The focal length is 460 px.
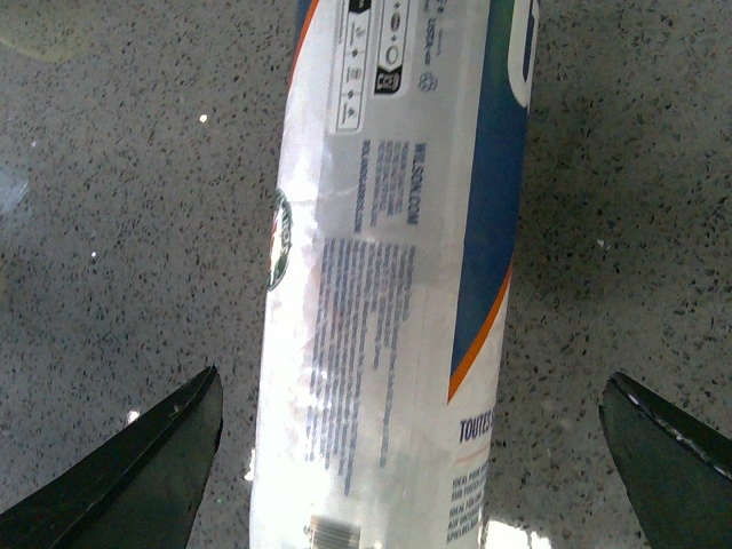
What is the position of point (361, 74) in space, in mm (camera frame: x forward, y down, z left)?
(112, -51, 1)

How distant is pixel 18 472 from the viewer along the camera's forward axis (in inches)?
10.31

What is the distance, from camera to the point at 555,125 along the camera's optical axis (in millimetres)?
165

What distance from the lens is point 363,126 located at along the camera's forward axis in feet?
0.369

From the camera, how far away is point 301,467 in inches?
4.72

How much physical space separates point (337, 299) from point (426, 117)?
0.162ft

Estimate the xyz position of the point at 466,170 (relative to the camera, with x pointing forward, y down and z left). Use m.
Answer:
(0.112, -0.027, -0.025)

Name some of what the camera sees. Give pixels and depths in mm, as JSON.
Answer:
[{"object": "can", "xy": [389, 287], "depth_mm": 112}]

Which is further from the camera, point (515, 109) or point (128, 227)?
point (128, 227)

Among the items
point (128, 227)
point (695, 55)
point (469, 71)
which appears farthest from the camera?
point (128, 227)

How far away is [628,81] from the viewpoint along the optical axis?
158mm

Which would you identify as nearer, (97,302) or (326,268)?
(326,268)

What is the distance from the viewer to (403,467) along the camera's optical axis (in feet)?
0.377

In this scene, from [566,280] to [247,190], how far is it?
140 millimetres

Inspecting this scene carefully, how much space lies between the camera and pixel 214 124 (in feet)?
0.702

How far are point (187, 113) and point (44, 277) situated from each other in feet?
0.417

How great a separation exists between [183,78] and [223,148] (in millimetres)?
44

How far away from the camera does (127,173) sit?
0.233 m
